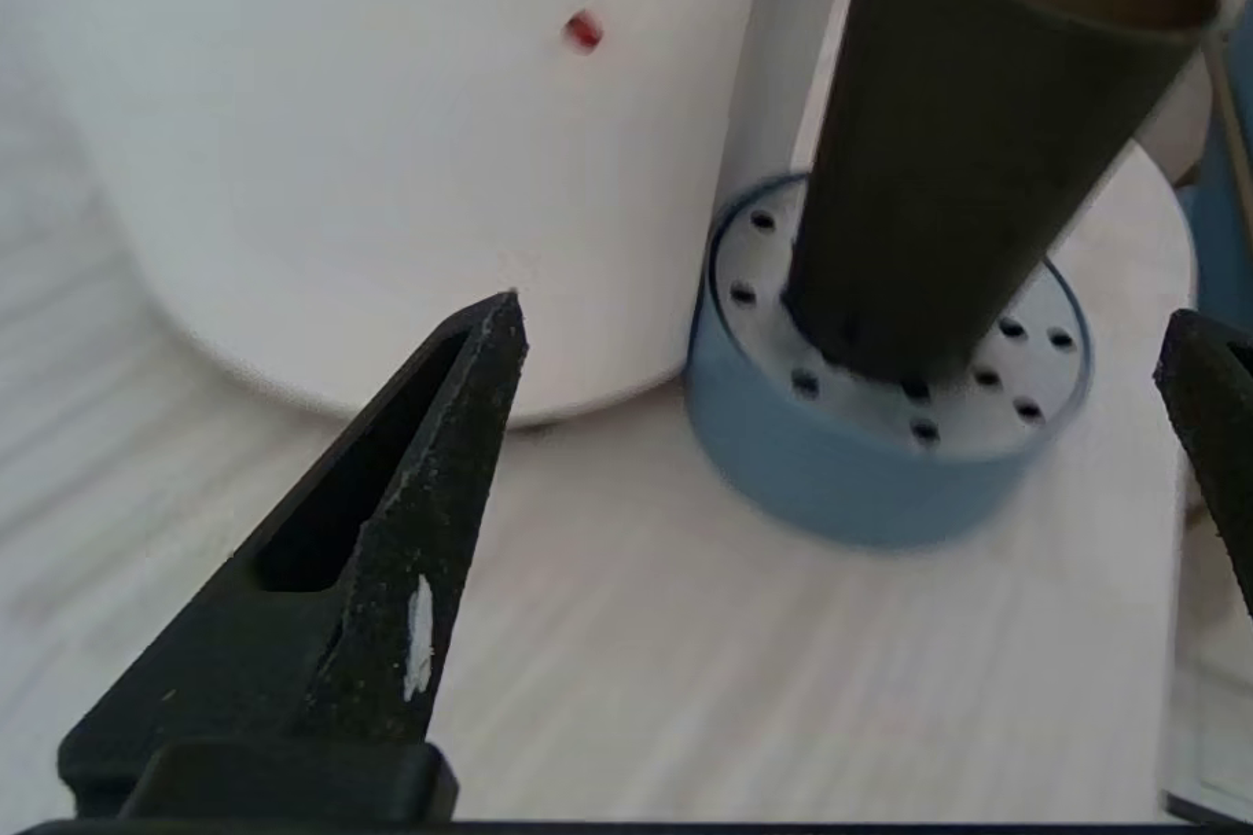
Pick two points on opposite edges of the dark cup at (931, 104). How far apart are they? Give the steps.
Real span ~ 6.8 cm
Edge pixels: (842, 43), (1081, 205)
Apparent span = sqrt((1081 - 842)**2 + (205 - 43)**2) = 289 px
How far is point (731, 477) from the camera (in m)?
0.278
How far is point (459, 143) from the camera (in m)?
0.191
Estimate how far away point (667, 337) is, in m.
0.266
